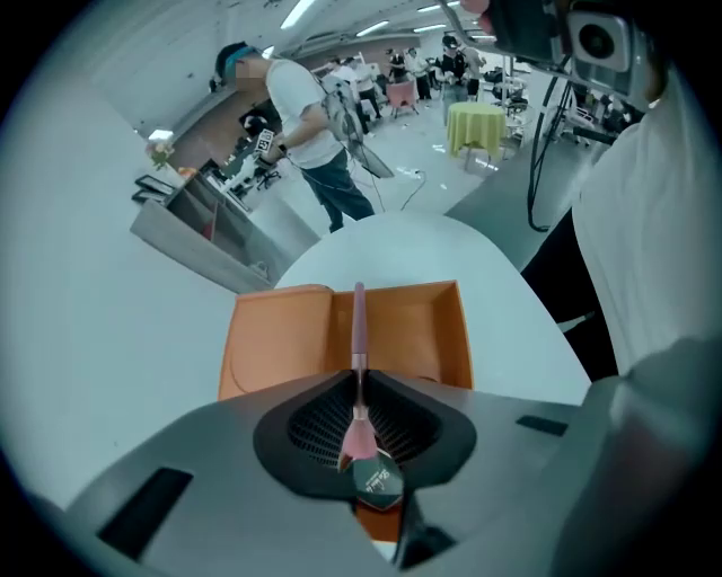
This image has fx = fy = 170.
Tell me how far into the scene the open orange rectangular box near [282, 344] sits, measured from the camera. In inches, please. Number only.
6.0

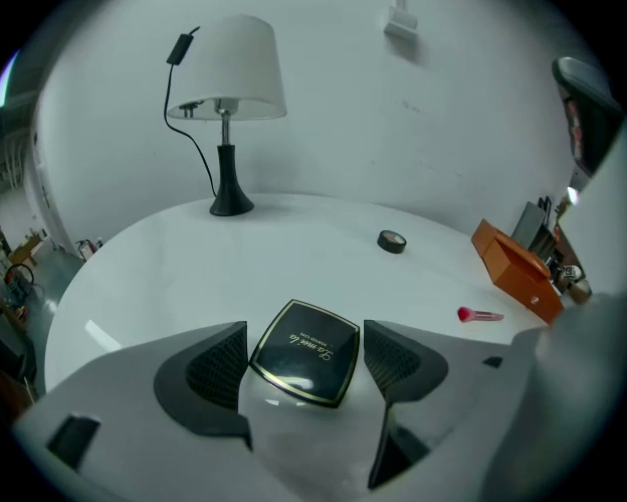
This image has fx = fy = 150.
Tell me how far into the scene the small round makeup pot near [393, 241] sits, measured from the camera. In inches, please. Number only.
9.7

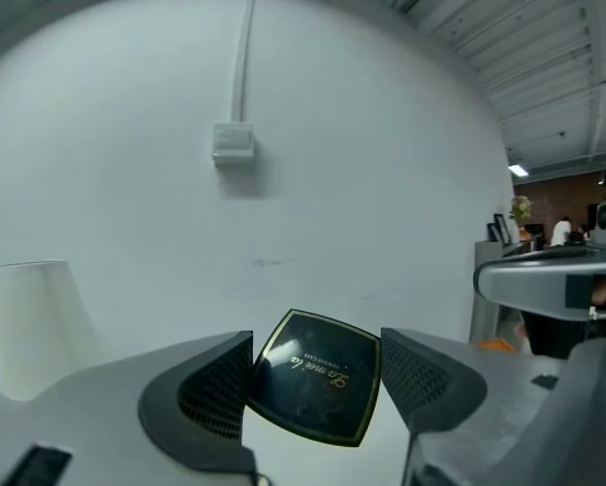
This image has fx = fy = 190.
Tell me how far into the scene the socket near [232, 144] sits, measured from the camera. In inches, please. Number only.
13.9

